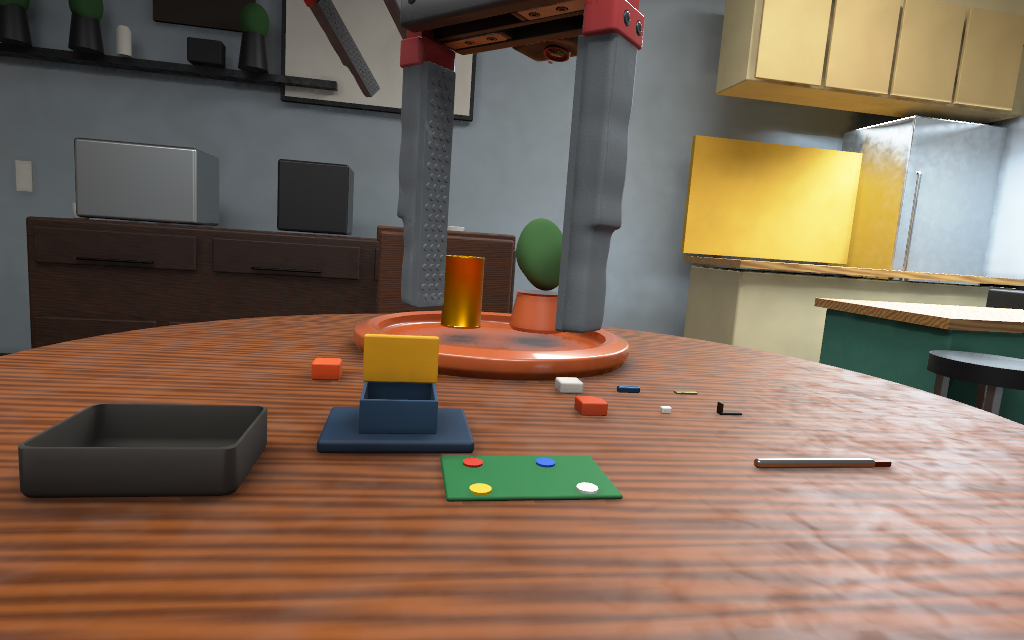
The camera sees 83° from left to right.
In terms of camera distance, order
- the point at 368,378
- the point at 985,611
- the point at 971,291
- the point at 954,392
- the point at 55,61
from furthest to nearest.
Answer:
the point at 971,291
the point at 55,61
the point at 954,392
the point at 368,378
the point at 985,611

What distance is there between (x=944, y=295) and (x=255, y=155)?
13.970 feet

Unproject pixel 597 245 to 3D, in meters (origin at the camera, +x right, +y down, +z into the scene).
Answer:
(0.029, -0.026, 0.200)

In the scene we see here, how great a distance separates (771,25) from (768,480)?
346.0 centimetres

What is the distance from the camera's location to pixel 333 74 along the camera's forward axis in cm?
348.6

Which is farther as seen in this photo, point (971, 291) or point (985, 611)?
point (971, 291)

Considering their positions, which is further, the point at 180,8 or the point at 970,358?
the point at 180,8

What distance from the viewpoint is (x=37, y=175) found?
333.4 centimetres

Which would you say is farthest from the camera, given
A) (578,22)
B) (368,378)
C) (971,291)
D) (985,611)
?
(971,291)

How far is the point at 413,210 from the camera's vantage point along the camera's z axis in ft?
0.79

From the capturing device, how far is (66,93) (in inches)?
130.00

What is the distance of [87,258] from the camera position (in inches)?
101.11

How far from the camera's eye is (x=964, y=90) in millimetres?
3472

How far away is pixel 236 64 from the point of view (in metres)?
3.43

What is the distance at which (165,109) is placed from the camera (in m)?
3.40

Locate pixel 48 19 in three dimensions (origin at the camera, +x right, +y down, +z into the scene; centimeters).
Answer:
(-258.0, -167.2, 323.6)

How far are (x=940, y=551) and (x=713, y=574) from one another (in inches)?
6.77

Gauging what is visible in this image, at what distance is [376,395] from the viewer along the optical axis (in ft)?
1.82

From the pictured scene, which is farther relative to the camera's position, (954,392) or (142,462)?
(954,392)

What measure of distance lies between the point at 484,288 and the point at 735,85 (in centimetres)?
224.6

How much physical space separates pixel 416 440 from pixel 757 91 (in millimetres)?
3699

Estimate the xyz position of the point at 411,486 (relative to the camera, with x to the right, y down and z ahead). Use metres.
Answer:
(-0.074, 0.122, 0.426)

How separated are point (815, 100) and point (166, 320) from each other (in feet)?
12.65
